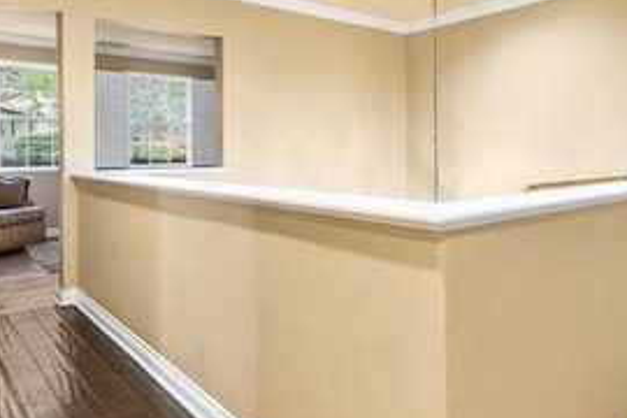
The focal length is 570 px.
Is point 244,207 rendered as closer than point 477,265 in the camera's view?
No

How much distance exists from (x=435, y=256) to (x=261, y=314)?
1.00 meters

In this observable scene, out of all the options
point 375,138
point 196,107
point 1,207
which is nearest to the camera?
point 375,138

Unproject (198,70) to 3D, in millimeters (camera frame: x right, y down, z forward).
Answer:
(-1573, -2132, 9277)

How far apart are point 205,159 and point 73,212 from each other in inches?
176

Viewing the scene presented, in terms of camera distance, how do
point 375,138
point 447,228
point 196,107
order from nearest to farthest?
point 447,228 < point 375,138 < point 196,107

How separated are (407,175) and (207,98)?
12.4ft

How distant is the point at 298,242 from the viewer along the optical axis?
1.92m

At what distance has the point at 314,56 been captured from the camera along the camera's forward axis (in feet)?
20.0

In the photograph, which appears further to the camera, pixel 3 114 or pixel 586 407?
pixel 3 114

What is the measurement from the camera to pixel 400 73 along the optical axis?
6.74m

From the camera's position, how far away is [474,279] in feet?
4.68

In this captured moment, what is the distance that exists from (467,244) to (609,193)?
2.42 ft

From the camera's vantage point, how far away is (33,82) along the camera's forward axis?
28.6ft

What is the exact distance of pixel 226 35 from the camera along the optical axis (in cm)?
554

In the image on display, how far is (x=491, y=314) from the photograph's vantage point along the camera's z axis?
4.85ft

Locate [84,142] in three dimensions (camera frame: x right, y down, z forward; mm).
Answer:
(-1642, -542, 5009)

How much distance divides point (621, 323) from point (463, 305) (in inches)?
36.8

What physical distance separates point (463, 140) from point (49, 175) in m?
5.78

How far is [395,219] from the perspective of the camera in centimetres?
143

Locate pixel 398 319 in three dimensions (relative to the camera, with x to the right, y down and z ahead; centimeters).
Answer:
(24, 28, 151)

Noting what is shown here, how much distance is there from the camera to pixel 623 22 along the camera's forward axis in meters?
4.19
